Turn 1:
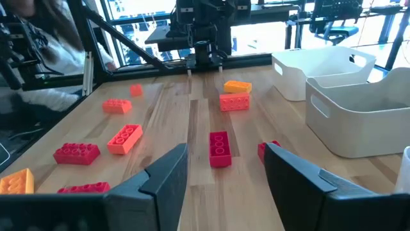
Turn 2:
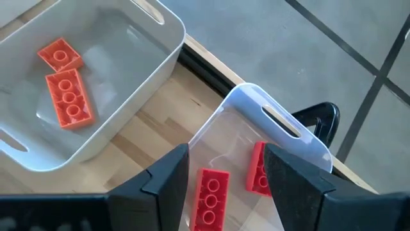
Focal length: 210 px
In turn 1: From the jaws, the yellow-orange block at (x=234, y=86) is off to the right as seen in the photo.
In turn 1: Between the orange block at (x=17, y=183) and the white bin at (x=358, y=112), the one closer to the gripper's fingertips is the white bin.
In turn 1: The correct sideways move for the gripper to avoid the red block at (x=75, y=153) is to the right.
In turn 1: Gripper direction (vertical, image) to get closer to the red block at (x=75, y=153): down.
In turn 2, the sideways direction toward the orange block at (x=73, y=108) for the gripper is left.
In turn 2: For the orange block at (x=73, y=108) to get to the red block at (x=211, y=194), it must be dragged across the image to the right.
